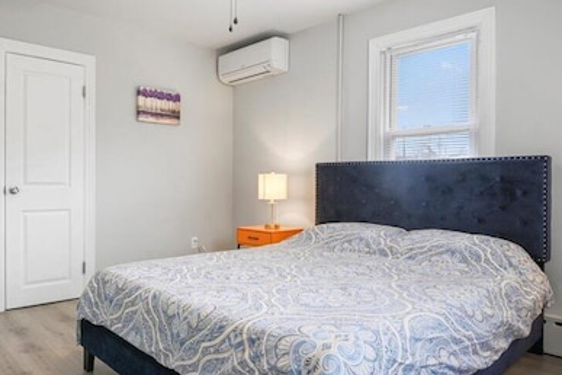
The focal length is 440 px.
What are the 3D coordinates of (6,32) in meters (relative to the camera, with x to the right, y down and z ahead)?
(-2.18, -1.23, 3.22)

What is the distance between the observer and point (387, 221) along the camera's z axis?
346cm

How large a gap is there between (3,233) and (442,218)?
3.29 m

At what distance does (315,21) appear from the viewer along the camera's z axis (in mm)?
4077

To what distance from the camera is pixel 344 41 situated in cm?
396

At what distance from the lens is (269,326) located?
1426mm

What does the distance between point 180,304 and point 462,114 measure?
2.58m

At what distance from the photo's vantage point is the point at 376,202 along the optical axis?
3.53 m

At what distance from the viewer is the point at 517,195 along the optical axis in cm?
291

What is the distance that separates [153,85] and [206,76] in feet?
2.29

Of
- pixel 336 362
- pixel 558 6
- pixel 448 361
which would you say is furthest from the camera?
pixel 558 6

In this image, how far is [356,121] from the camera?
389 cm

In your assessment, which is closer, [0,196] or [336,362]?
[336,362]

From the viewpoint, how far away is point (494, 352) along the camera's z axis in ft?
6.50

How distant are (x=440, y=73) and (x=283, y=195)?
162 cm

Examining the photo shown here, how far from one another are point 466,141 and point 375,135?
68cm

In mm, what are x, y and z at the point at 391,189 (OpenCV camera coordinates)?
(812, 17, 3453)

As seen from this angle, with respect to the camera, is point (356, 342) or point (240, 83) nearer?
point (356, 342)

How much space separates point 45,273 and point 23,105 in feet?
4.65

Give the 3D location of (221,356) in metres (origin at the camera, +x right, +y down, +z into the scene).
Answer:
(-0.21, 0.57, 1.47)

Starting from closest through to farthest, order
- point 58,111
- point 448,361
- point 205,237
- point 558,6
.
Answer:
point 448,361
point 558,6
point 58,111
point 205,237

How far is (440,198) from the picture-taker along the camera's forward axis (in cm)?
321

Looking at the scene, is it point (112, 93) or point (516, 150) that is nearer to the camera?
point (516, 150)
